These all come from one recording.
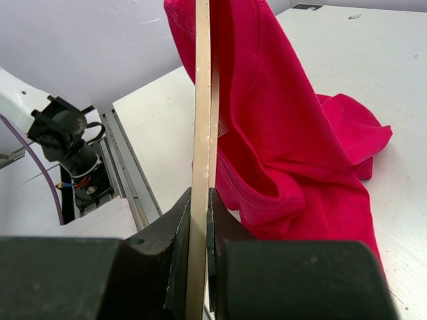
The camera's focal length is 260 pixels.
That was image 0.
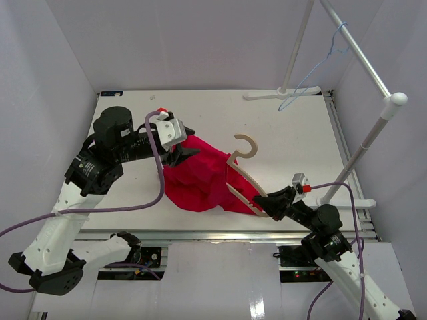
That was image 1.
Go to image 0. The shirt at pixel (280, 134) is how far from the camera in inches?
9.7 inches
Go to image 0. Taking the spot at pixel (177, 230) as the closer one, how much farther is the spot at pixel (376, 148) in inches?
8.8 inches
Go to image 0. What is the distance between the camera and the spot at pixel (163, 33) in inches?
30.3 inches
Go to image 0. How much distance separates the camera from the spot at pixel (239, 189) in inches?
9.2 inches
